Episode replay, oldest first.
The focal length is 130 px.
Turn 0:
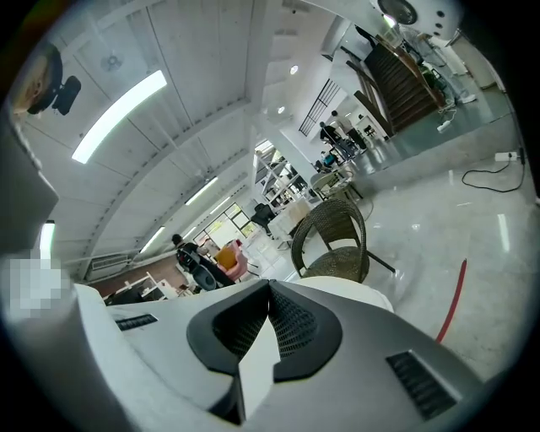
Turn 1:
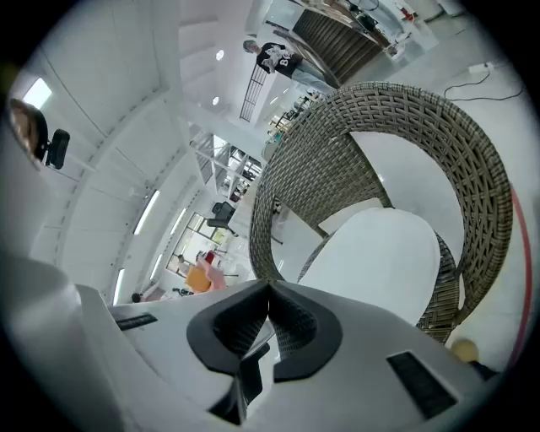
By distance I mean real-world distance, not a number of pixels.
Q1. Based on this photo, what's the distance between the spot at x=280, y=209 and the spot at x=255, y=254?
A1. Roughly 1.69 meters

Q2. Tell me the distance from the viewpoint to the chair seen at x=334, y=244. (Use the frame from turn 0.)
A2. Roughly 1.39 meters

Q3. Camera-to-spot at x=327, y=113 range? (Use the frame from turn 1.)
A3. Roughly 0.18 meters

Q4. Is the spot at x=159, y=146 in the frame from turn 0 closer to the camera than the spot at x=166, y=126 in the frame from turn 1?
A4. Yep

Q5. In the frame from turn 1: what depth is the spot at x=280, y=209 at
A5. Roughly 2.05 meters

